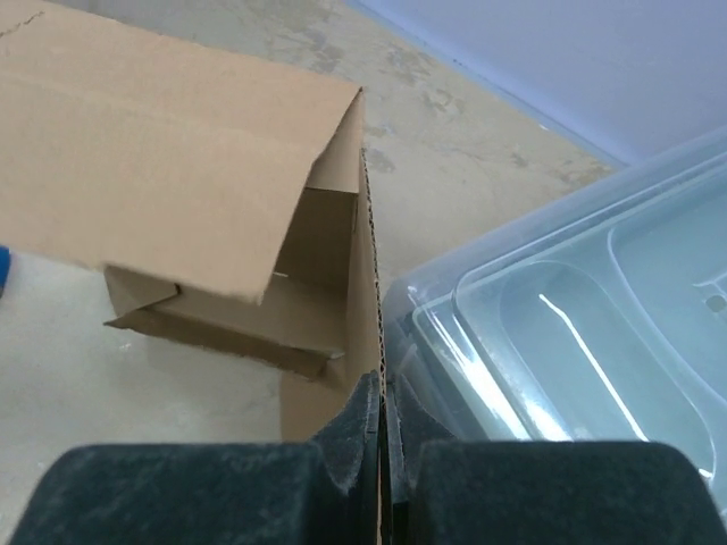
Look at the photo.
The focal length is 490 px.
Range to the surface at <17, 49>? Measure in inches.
8.3 inches
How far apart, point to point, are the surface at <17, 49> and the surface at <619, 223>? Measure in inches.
11.9 inches
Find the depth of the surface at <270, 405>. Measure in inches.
16.8 inches
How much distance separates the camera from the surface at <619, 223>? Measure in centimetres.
27.3 centimetres
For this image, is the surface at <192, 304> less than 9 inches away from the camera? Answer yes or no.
no
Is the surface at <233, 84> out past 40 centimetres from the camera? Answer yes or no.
no
